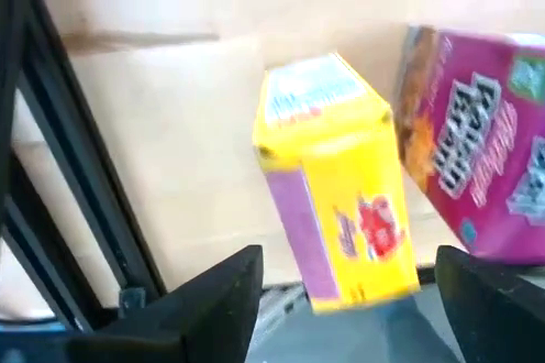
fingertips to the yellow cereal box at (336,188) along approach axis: 0.8 cm
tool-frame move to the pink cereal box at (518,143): Right by 5.3 cm; up by 3.4 cm; forward by 1.8 cm
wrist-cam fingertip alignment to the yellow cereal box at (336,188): Left by 0.6 cm; up by 2.2 cm
